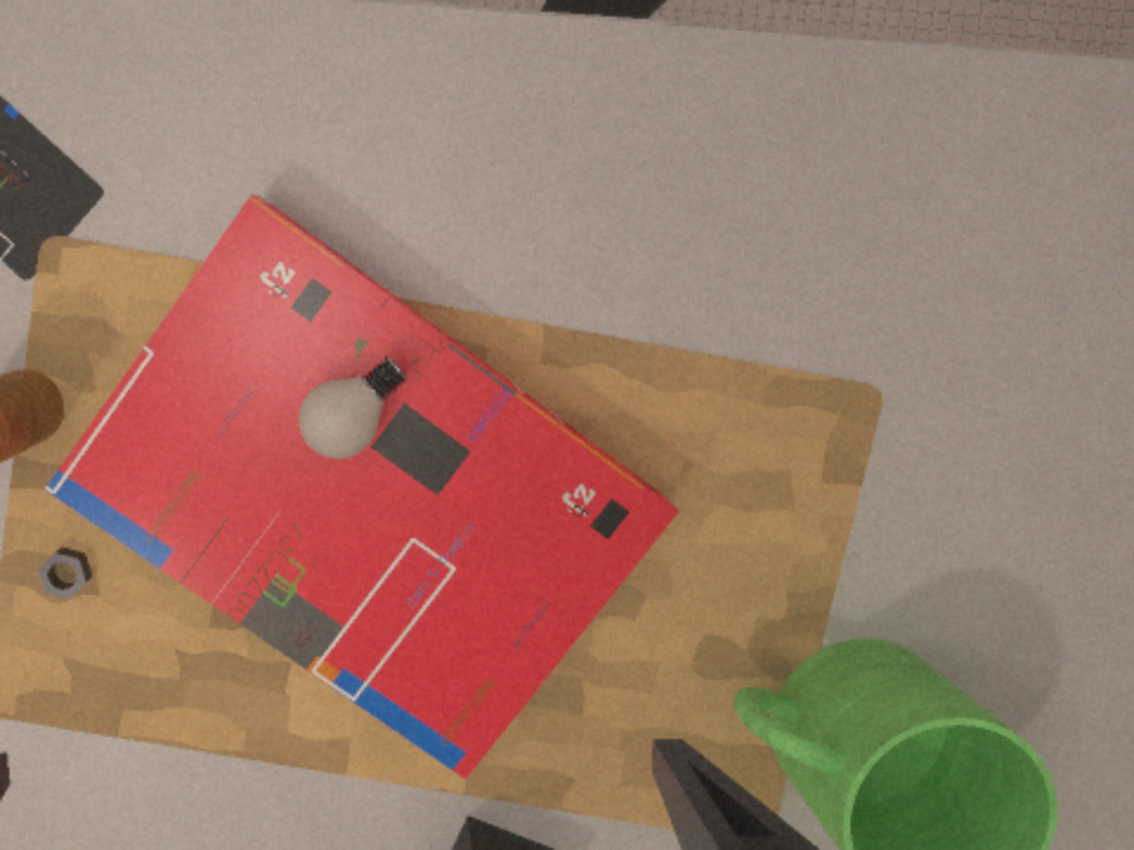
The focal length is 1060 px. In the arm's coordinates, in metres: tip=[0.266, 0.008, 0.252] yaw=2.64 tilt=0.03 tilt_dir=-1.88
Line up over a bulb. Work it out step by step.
Bulb: pixel (348, 409)
Where the gripper would land: (388, 399)
Error right in the picture ≈ -0.015 m
Error up in the picture ≈ 0.001 m
Picture right, in the arm's axes = (cos(yaw), sin(yaw)) = (cos(2.64), sin(2.64)) = (-0.877, 0.481)
Picture up, in the arm's axes = (-sin(yaw), cos(yaw)) = (-0.481, -0.877)
Move = error right × picture right + error up × picture up = -0.015 × (-0.877, 0.481) + 0.001 × (-0.481, -0.877) = (0.013, -0.008) m
Goal = tip + move = (0.266, 0.008) + (0.013, -0.008) = (0.279, 0.000) m
Length of the move = √(0.013² + (-0.008)²) = 0.015 m
Already lined up (within 0.02 m)? 0.015 < 0.02, so yes
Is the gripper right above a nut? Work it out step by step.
Nut: pixel (55, 582)
Where the gripper would land: (388, 399)
Error right in the picture ≈ -0.153 m
Error up in the picture ≈ -0.085 m
Picture right, in the arm's axes = (cos(yaw), sin(yaw)) = (cos(2.64), sin(2.64)) = (-0.877, 0.481)
Picture up, in the arm's axes = (-sin(yaw), cos(yaw)) = (-0.481, -0.877)
Move = error right × picture right + error up × picture up = -0.153 × (-0.877, 0.481) + (-0.085) × (-0.481, -0.877) = (0.175, 0.001) m
Goal = tip + move = (0.266, 0.008) + (0.175, 0.001) = (0.441, 0.009) m
Length of the move = √(0.175² + 0.001²) = 0.175 m
Lined up (within 0.02 m)? 0.175 ≥ 0.02, so no
